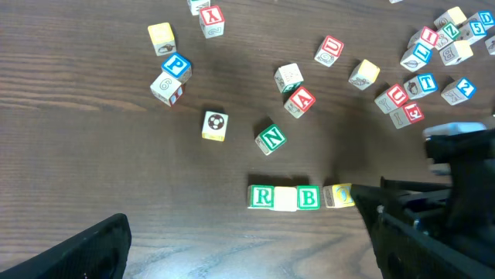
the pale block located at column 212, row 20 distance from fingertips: 344 millimetres
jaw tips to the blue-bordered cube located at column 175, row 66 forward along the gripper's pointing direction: 276 millimetres
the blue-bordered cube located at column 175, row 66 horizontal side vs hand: left
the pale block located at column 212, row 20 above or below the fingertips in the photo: above
